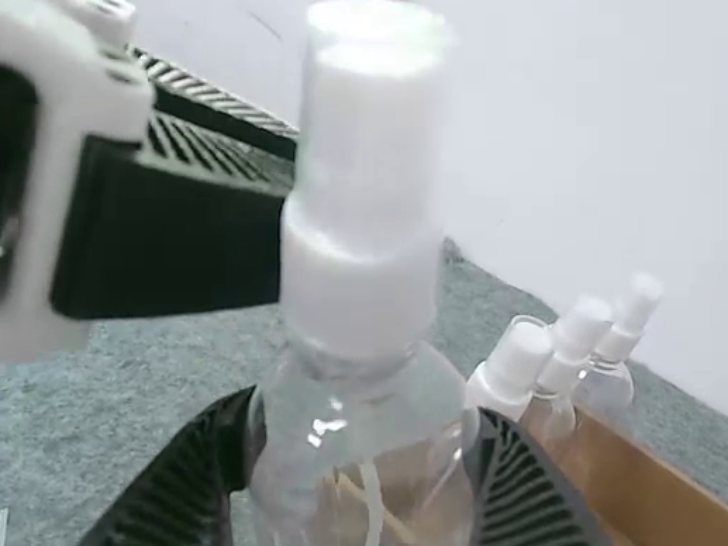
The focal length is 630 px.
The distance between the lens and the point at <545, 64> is 21.1 in.
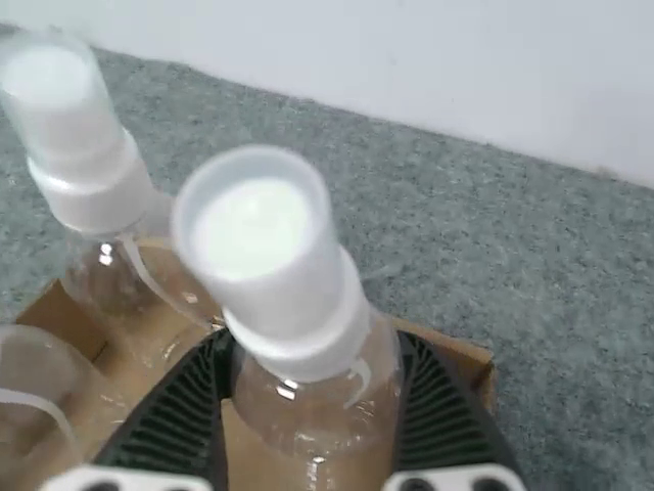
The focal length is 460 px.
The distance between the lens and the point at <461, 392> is 3.9 in.
